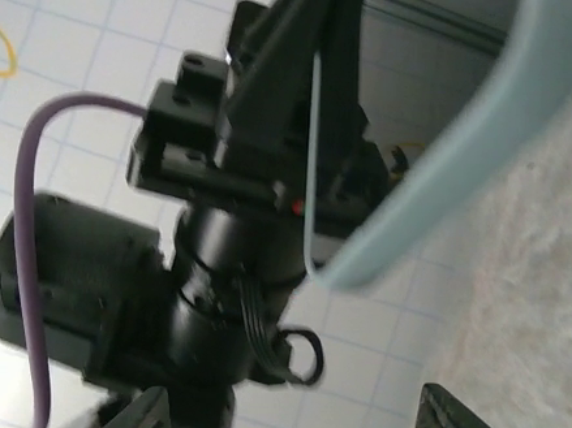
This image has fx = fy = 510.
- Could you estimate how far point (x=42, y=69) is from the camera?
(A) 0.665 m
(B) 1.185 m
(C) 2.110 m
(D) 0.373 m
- A
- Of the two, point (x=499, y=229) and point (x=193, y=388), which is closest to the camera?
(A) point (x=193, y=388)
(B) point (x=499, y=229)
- A
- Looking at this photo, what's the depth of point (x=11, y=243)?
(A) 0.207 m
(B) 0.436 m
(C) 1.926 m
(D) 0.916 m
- A
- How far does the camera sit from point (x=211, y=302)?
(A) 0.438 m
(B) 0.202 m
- B
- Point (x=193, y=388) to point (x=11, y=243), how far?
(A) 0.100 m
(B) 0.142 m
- A
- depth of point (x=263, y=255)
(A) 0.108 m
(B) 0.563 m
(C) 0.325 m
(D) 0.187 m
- D
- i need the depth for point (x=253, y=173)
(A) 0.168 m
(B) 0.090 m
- A
